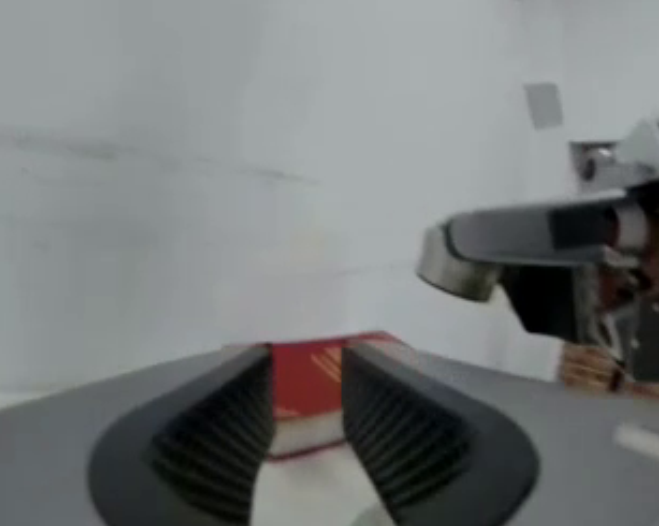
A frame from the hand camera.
- Which of these is closer to the viewer: the lid at 464,265 or the spot at pixel 108,305? Answer in JSON.
- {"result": "lid at 464,265"}
- depth of the spot at pixel 95,1
[cm] Answer in JSON.
- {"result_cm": 22.9}
- camera-to-spot at pixel 338,273 minus camera-to-spot at pixel 207,263 (cm)? Answer in JSON.
- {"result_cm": 16.7}
- What's the depth to the spot at pixel 245,69 (cm)? Answer in JSON.
- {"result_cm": 38.0}
- If I'm looking through this camera, how far away is the spot at pixel 464,192 (cm)? Answer in JSON.
- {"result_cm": 87.3}
- The spot at pixel 574,65 is how far from the camera (cm)? Answer in JSON.
- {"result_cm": 113.7}
- The spot at pixel 574,65 to the spot at pixel 95,1, how far (cm)? Answer in JSON.
- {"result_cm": 177.5}
